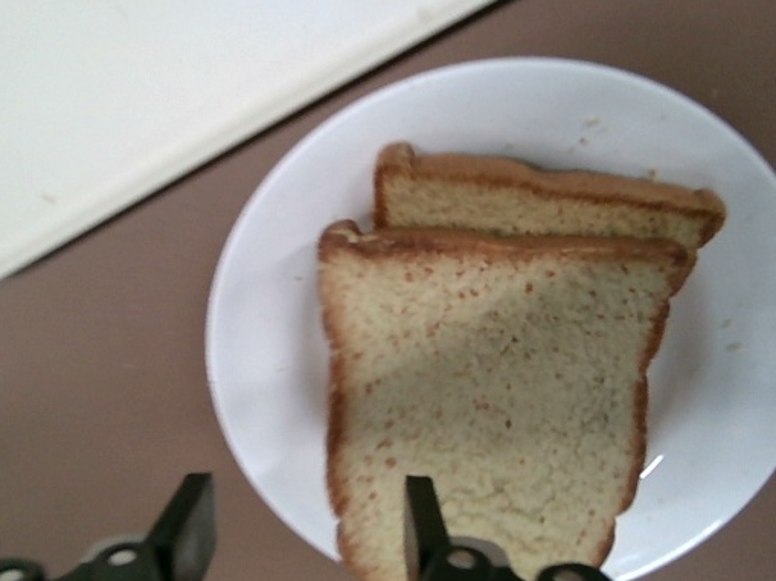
what in-plane offset gets the end effector aligned with the browner bread slice @ (545, 202) in the wrist cam view
Answer: Needs 7.4 cm to the right and 8.6 cm up to point at the browner bread slice @ (545, 202).
How far in front of the tool tip does the browner bread slice @ (545, 202) sit along the approach axis, ignoring sideways offset?
Answer: Close to 3.8 cm.
How should the TCP move, along its own three axes, to reach the plate @ (270, 308)?
Answer: 2.0 cm to the left, 4.6 cm up and 7.2 cm forward, relative to the hand.
